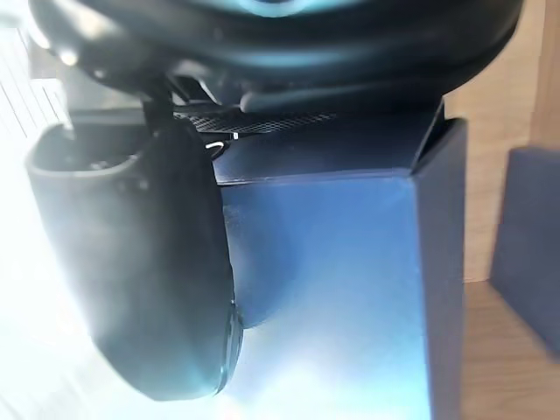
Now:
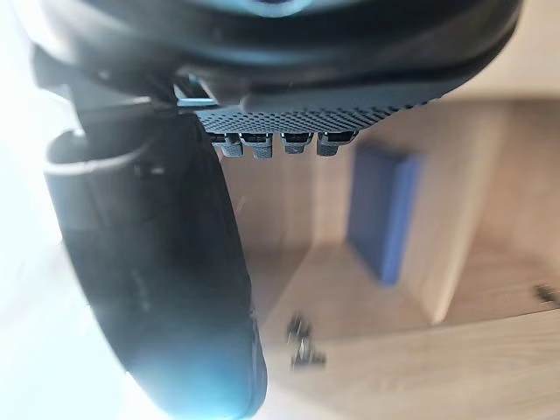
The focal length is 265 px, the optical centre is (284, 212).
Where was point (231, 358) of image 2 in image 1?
moved
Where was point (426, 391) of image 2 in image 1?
out of view
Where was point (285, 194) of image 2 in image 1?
hidden
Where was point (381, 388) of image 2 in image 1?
out of view
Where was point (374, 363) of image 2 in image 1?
out of view
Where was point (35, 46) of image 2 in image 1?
on the gripper
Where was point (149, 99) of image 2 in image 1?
moved
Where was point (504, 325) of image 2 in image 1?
out of view
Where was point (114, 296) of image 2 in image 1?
moved
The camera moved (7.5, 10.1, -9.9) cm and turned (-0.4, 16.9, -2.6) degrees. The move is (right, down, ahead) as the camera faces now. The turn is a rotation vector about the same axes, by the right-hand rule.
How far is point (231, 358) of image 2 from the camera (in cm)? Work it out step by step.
In image 1: it moved, so can't triangulate
Depth ~ 7.3 cm
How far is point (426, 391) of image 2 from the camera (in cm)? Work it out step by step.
In image 1: out of view, so can't triangulate
Depth ~ 38.8 cm
